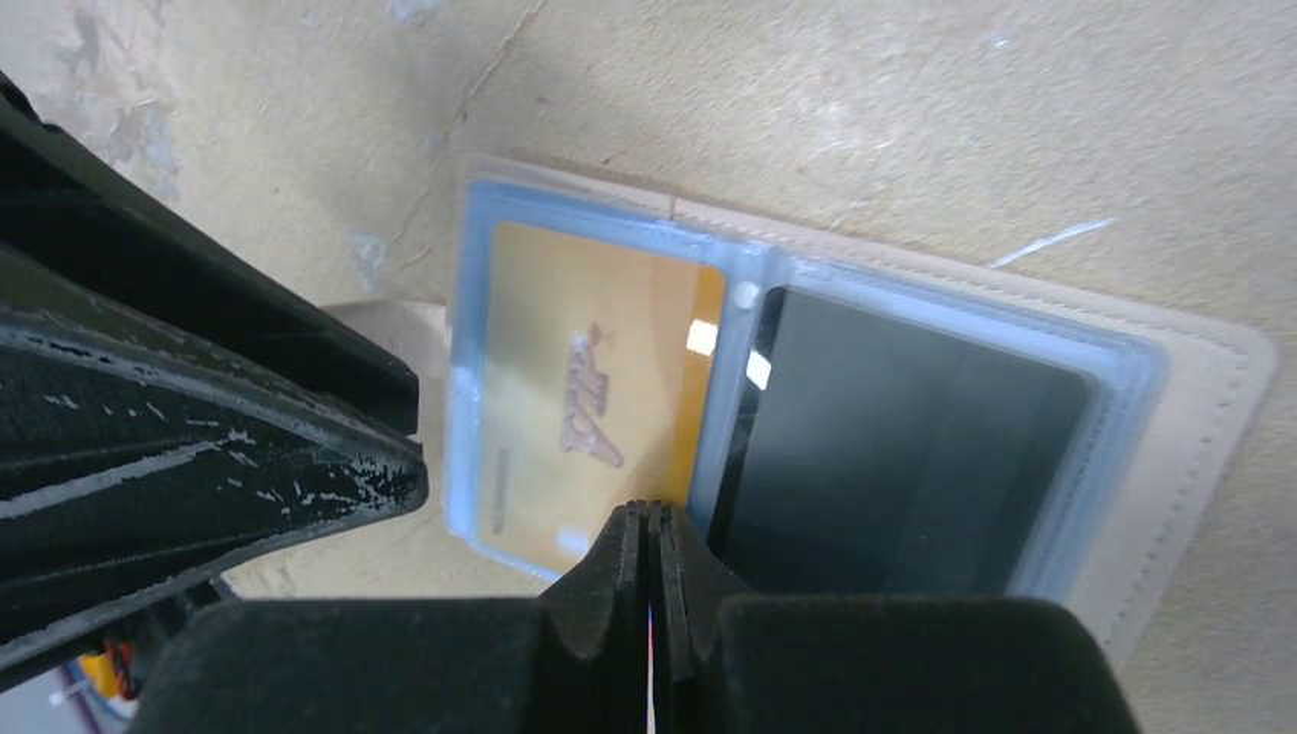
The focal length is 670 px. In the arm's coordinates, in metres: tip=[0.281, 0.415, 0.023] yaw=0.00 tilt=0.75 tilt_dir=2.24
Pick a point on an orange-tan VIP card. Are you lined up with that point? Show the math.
Orange-tan VIP card: at (597, 375)
Where the gripper would land, going straight down: (672, 521)
Offset right in the picture ≈ -0.018 m
Offset up in the picture ≈ 0.034 m
Picture right, in the arm's axes = (cos(yaw), sin(yaw)) = (cos(0.00), sin(0.00)) = (1.000, 0.000)
Picture up, in the arm's axes = (-sin(yaw), cos(yaw)) = (0.000, 1.000)
Move = offset right × picture right + offset up × picture up = -0.018 × (1.000, 0.000) + 0.034 × (0.000, 1.000) = (-0.018, 0.034) m
New position = tip + move = (0.281, 0.415) + (-0.018, 0.034) = (0.263, 0.449) m
Length of the move = √((-0.018)² + 0.034²) = 0.038 m
Lined up (within 0.02 m)? 0.038 ≥ 0.02, so no
